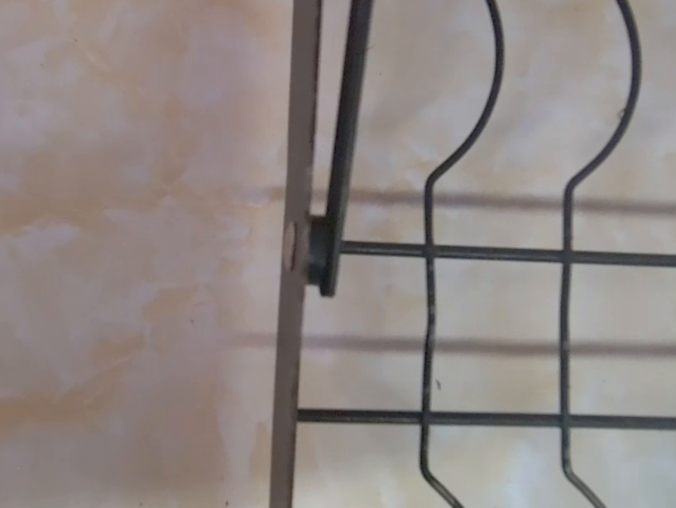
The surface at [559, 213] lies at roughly 0.168 meters from the camera.
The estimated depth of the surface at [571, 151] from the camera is 0.171 meters.
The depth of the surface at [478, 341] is 0.161 meters.
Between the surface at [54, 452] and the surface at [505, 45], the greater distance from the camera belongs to the surface at [505, 45].
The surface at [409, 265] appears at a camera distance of 0.161 meters.
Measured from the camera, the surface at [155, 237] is 0.150 meters away.
